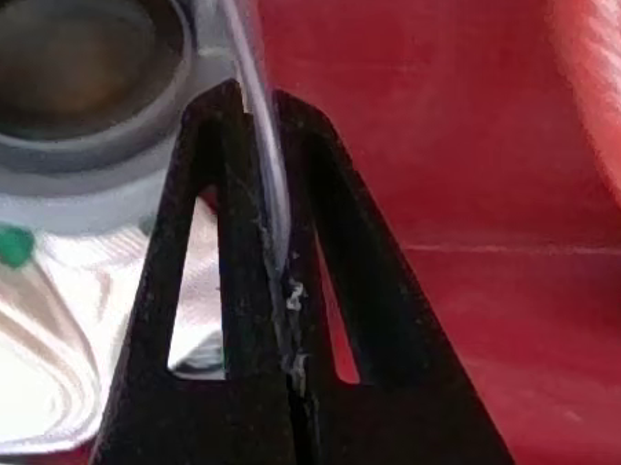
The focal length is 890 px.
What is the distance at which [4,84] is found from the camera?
0.804ft

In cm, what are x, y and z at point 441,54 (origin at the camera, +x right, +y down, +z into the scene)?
(4.8, -6.8, 34.2)

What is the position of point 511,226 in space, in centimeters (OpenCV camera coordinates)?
(9.8, -0.4, 46.9)

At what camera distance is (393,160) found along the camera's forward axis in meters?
0.415

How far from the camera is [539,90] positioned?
35.8cm

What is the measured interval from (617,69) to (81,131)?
0.459ft

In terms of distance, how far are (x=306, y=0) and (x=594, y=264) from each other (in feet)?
0.788

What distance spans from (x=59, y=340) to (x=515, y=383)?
9.50 inches

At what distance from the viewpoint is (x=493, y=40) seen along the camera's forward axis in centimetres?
33.4

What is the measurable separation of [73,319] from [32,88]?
0.340 ft

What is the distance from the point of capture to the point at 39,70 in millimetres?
250

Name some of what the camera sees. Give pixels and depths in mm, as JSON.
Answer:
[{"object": "grey coupling", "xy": [59, 69], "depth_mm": 250}]

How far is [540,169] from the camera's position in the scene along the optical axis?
1.357 ft

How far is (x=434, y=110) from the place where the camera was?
378 millimetres

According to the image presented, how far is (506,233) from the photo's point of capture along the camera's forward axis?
1.563ft
